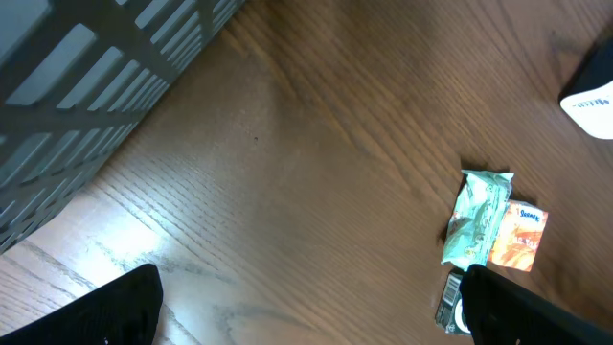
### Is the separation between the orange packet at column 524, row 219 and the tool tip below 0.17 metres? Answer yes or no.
No.

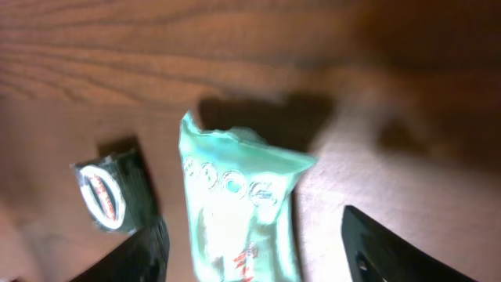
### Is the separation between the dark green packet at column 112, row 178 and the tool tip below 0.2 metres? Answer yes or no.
Yes.

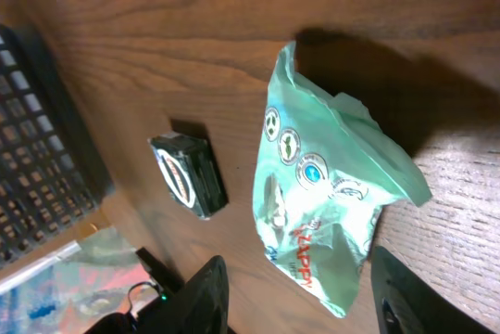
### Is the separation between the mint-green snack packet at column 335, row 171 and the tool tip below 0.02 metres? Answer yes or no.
No.

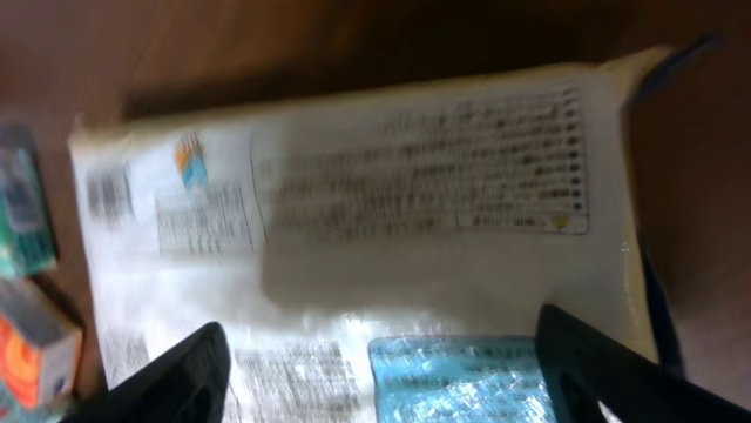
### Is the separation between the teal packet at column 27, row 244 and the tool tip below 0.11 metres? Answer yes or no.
No.

